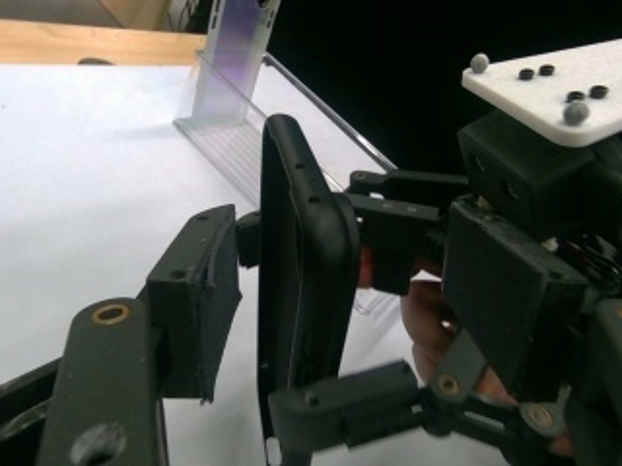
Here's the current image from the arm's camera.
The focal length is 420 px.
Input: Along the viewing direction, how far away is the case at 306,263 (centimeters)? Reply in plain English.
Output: I'd estimate 10.3 cm.
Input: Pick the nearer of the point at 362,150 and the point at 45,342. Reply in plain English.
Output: The point at 45,342, by the look of it.
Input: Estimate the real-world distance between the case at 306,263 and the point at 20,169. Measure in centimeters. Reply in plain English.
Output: It comes to 26.0 cm.
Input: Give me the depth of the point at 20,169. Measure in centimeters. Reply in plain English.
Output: It's roughly 27.2 cm from the lens.
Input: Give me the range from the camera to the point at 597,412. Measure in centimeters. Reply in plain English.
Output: Roughly 6.5 cm.
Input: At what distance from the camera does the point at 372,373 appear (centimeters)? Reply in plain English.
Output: 11.5 cm, roughly.
